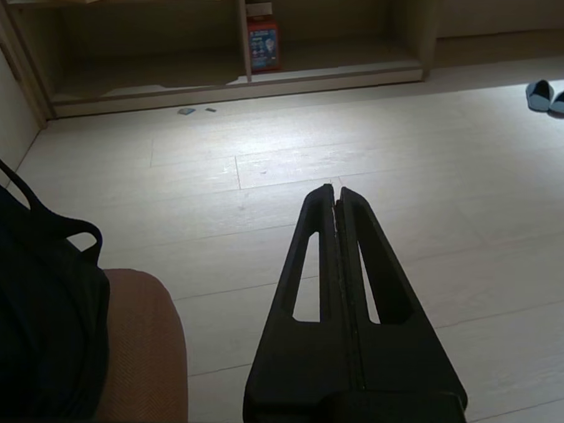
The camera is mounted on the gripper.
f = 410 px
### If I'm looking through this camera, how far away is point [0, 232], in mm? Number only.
236

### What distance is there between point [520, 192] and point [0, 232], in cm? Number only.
130.7

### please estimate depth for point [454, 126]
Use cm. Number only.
151.6

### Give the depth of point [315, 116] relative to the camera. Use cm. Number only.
161.6

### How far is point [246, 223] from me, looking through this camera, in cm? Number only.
114.3

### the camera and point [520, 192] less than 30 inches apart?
no

